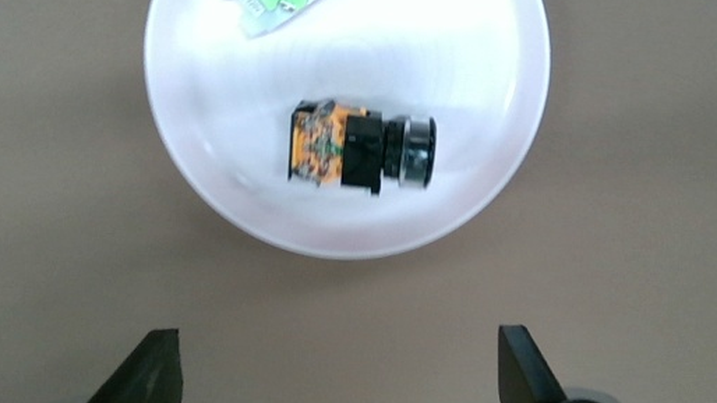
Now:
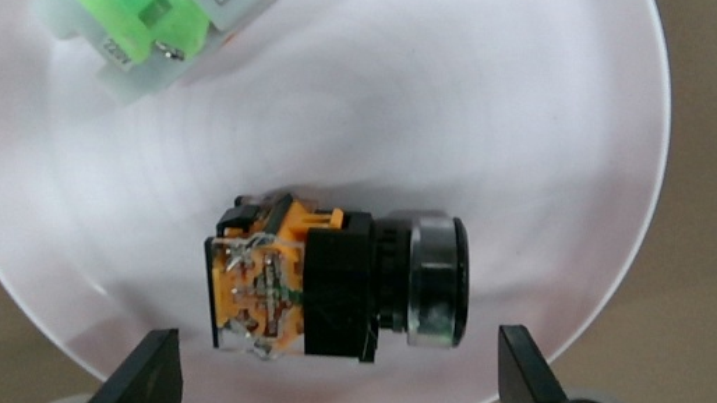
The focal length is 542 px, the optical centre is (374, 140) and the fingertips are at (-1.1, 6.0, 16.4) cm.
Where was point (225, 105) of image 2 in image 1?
[302, 44]
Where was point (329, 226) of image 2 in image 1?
[359, 114]
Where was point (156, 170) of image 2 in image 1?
[254, 81]
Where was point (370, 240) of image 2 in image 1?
[382, 124]
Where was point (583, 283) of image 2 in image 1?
[503, 153]
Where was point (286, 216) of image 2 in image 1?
[335, 107]
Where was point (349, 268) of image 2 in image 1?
[371, 135]
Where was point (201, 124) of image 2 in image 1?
[285, 54]
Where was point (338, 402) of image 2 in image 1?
[351, 232]
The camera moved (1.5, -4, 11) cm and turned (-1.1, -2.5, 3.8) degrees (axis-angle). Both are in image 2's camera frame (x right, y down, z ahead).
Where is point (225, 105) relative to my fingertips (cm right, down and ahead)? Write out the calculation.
In image 1: (302, 44)
Lens distortion: small
Corrected for the turn = (302, 44) rotated by (1.1, 2.5, -3.8) degrees = (319, 38)
Shift in x = 319 − 225 = 94 px
Pixels from centre = 319 − 374 = -55 px
Depth = (focal length × move right − pixels from centre × move ahead) / shift = (542 × 1.5 − (-55) × 11) / 94 = (813 − (-605)) / 94 = 1418 / 94 = 15.1 cm
Right of the camera = (x − centre x) × depth / focal length = (225 − 374) × 15.1 / 542 = -4.2 cm
Down from the camera = (y − centre y) × depth / focal length = (105 − 140) × 15.1 / 542 = -1.0 cm
Offset = (right, down, depth) − fingertips = (-4.2, -1.0, 15.1) − (-1.1, 6.0, 16.4) = (-3.1, -7.0, -1.3) cm
Between the fingers? no
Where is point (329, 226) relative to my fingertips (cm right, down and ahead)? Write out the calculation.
In image 1: (359, 114)
Lens distortion: small
Corrected for the turn = (359, 114) rotated by (1.1, 2.5, -3.8) degrees = (381, 104)
Shift in y = 104 − 226 = -122 px
Pixels from centre = 104 − 140 = -36 px
Depth = (focal length × move down − pixels from centre × move ahead) / shift = (542 × (-4) − (-36) × 11) / (-122) = (-2168 − (-396)) / (-122) = -1772 / (-122) = 14.5 cm
Right of the camera = (x − centre x) × depth / focal length = (329 − 374) × 14.5 / 542 = -1.2 cm
Down from the camera = (y − centre y) × depth / focal length = (226 − 140) × 14.5 / 542 = 2.3 cm
Offset = (right, down, depth) − fingertips = (-1.2, 2.3, 14.5) − (-1.1, 6.0, 16.4) = (-0.1, -3.7, -1.9) cm
Between the fingers? no
